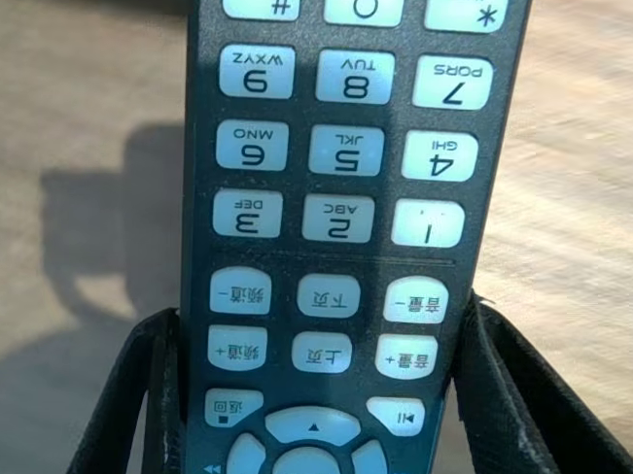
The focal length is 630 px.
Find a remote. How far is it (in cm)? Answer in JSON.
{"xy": [356, 43], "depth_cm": 8.7}
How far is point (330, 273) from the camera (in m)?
0.098
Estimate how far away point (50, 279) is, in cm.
14.9
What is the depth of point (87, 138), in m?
0.144
